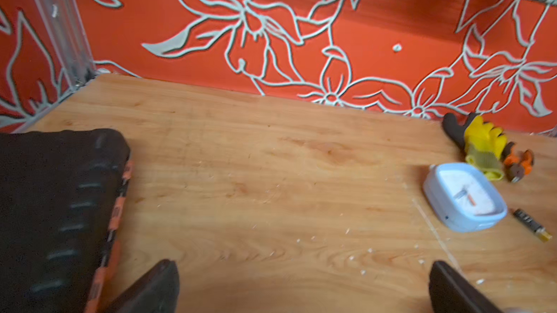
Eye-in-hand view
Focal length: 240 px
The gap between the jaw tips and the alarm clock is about thirty-two centimetres.
